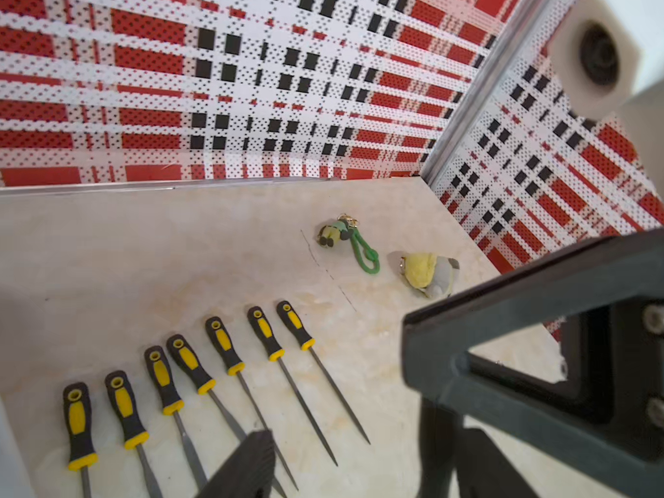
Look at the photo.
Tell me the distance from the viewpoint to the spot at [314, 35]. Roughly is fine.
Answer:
46 centimeters
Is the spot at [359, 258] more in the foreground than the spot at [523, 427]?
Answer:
no
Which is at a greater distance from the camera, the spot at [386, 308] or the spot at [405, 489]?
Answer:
the spot at [386, 308]
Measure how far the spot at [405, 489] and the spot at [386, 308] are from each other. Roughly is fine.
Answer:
21 centimeters
